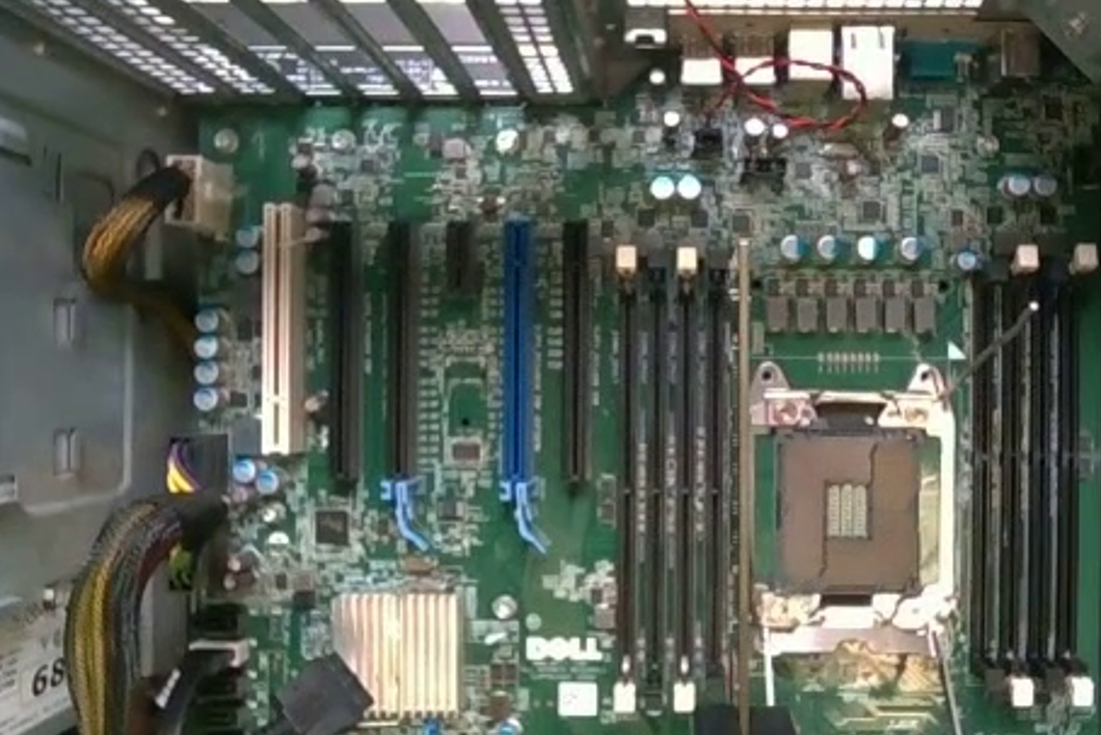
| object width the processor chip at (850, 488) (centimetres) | 5 |
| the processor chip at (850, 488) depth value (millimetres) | 343 |
